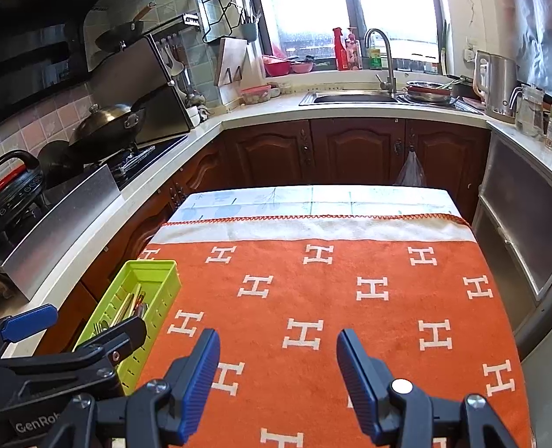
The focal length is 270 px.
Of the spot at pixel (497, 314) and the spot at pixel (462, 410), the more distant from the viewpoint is the spot at pixel (497, 314).
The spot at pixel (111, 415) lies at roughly 0.057 meters from the camera.
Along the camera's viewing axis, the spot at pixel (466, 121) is 0.789 meters out.
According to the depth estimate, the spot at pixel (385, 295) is 0.340 meters from the camera.
